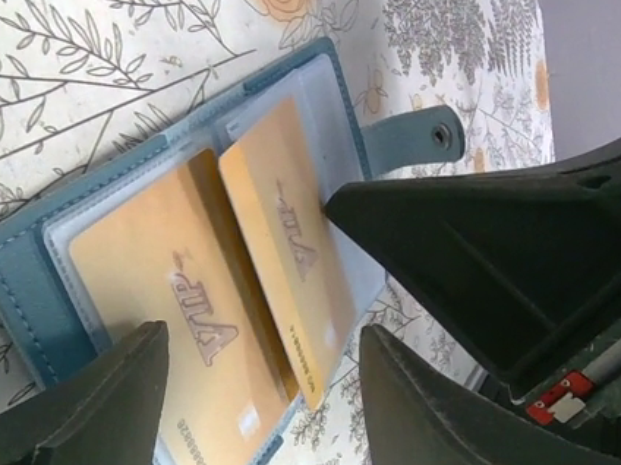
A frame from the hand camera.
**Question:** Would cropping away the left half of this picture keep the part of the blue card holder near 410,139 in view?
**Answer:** yes

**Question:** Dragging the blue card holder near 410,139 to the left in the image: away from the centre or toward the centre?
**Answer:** toward the centre

